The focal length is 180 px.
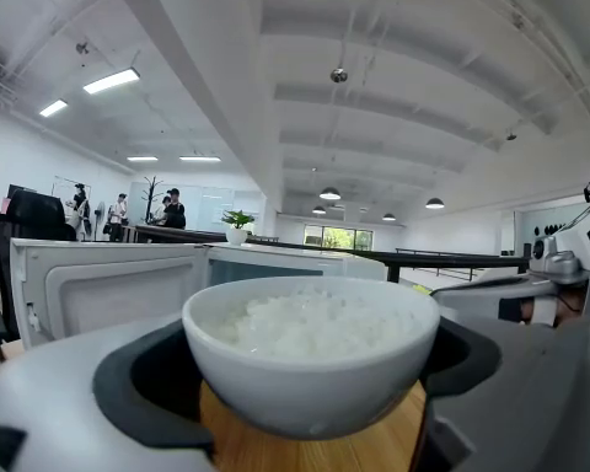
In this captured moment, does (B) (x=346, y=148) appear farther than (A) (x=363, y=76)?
Yes

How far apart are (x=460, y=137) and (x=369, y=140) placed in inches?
80.73

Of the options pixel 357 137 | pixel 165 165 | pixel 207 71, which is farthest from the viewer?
pixel 165 165

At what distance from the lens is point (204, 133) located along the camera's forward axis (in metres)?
3.788

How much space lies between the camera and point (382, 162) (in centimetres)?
432.4

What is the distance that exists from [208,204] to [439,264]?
16.567ft

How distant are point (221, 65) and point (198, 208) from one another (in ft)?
13.139

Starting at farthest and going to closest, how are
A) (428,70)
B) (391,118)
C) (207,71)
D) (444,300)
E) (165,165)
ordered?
(165,165)
(391,118)
(428,70)
(207,71)
(444,300)

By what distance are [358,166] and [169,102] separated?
4.678m

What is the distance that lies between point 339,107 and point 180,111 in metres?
3.213

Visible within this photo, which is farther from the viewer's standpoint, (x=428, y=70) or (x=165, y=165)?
(x=165, y=165)

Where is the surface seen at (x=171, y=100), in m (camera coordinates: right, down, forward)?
(-2.403, -2.518, 2.662)

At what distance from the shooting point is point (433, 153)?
143.57 inches

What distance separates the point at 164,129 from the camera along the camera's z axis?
356.8 centimetres

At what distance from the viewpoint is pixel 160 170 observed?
14.708ft

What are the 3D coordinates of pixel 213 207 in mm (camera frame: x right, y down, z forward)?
(-2197, -752, 4746)

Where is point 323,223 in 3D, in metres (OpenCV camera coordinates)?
(0.927, -0.412, 5.887)

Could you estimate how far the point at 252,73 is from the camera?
1.865 meters

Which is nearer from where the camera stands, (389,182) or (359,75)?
(359,75)

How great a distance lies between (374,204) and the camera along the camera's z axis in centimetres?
577.8

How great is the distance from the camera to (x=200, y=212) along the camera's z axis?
15.338 ft

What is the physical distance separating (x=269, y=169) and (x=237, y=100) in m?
2.225

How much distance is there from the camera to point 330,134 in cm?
380.5
